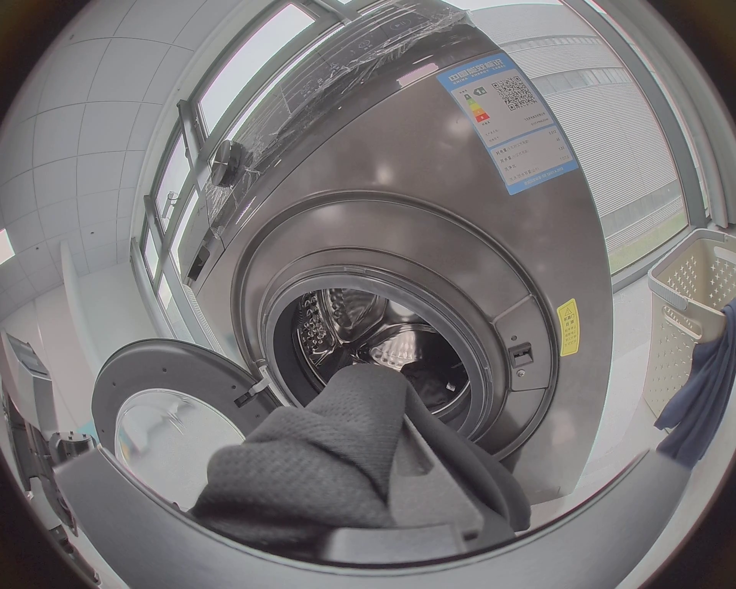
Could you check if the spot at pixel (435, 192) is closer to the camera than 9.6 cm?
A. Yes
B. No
B.
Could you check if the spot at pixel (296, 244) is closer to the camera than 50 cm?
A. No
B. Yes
B.
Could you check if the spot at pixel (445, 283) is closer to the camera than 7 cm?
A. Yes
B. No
B.
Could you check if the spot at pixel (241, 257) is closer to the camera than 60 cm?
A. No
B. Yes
B.
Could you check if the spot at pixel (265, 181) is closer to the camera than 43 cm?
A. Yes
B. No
A.
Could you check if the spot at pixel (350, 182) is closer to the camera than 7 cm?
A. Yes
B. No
B.
